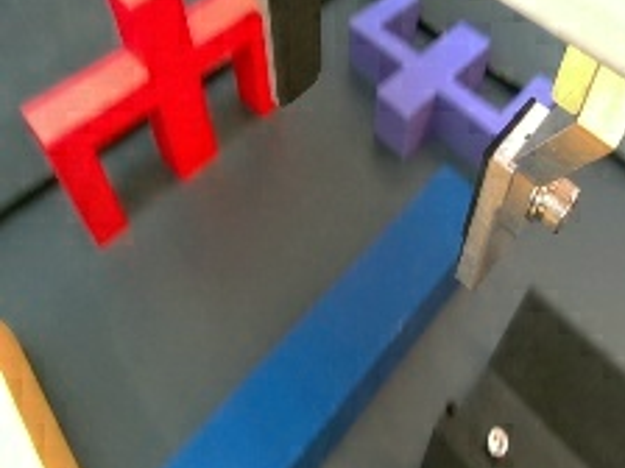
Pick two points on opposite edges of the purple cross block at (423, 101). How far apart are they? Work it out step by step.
Real size ≈ 10.3 cm
Edges: (391, 150), (472, 30)
Size in the image = √((472 - 391)² + (150 - 30)²) = 145 px
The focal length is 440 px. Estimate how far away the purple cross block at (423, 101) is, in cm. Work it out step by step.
Distance = focal length · real size / size in the image = 440 · 10.3 / 145 = 31.3 cm
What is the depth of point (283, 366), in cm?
20.3
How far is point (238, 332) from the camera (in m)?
0.252
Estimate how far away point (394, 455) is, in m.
0.220
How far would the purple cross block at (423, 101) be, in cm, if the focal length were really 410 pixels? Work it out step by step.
Distance = focal length · real size / size in the image = 410 · 10.3 / 145 = 29.1 cm
